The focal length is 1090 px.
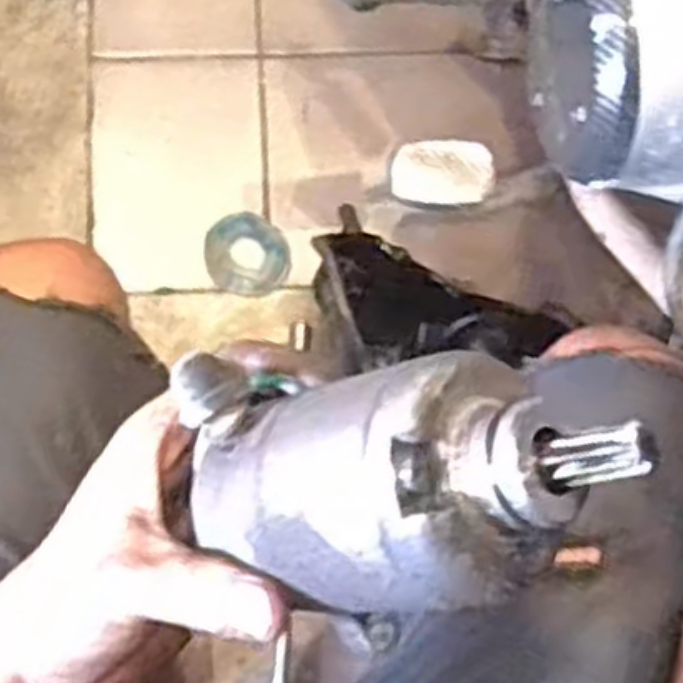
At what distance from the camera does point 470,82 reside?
3.064 feet

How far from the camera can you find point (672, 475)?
0.515m

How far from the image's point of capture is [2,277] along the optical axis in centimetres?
59.9

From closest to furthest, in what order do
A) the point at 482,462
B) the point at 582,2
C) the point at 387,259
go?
the point at 482,462
the point at 582,2
the point at 387,259

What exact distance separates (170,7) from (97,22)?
0.066m

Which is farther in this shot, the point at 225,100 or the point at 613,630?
the point at 225,100

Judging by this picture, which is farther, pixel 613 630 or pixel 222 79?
pixel 222 79

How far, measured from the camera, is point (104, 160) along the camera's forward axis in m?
0.896

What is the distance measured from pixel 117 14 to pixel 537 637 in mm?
652

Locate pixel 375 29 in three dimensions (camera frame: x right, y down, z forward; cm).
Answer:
(3.0, -27.5, 94.9)

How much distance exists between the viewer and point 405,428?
0.264 meters

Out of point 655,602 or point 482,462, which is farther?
point 655,602

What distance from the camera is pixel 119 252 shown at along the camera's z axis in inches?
34.63

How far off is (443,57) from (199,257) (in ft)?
0.943

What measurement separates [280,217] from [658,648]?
0.509m

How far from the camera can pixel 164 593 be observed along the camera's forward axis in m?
0.314

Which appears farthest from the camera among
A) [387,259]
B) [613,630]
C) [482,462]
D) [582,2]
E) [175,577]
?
[387,259]

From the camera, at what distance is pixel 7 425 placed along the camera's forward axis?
21.27 inches

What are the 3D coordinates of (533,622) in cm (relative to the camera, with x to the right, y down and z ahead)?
(8.5, 12.4, 50.7)

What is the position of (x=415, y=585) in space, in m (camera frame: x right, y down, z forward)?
(0.017, 0.058, 0.268)

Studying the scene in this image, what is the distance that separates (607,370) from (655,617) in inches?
4.37

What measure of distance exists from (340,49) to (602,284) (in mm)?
301

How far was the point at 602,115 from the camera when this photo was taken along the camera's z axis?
0.557 meters
